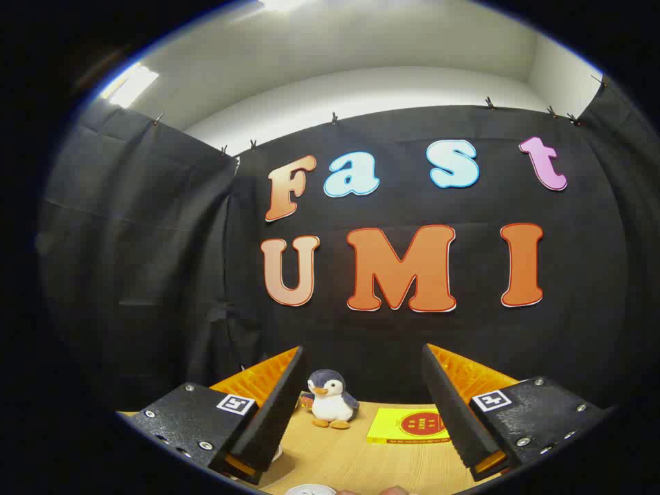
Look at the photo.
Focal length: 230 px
The plush penguin at x=331, y=400 or the spot at x=339, y=292, farther from camera?
(A) the plush penguin at x=331, y=400 (B) the spot at x=339, y=292
(B)
Can you measure the spot at x=337, y=312 to the plush penguin at x=331, y=400?
(A) 37.9 centimetres (B) 77.8 centimetres
(A)
Work out whether the spot at x=386, y=326 or the spot at x=278, y=170 is the more distant one.
(A) the spot at x=278, y=170 (B) the spot at x=386, y=326
(A)
Give me the difference in range between the spot at x=237, y=228 and the spot at x=337, y=312, the first being farther.
(A) 10.2 centimetres (B) 72.5 centimetres (C) 19.6 centimetres (D) 37.7 centimetres
(D)
Give the depth of the spot at x=234, y=322 relative to the camera.
(A) 313.6 centimetres (B) 102.3 centimetres (C) 179.1 centimetres
(B)
Please estimate how far the spot at x=278, y=170 lies from the spot at x=339, y=292.
(A) 44.0 centimetres (B) 24.7 centimetres (C) 78.5 centimetres
(C)
what is distance of the spot at x=262, y=112 to the camera
(A) 145.0 centimetres (B) 102.8 centimetres
(A)
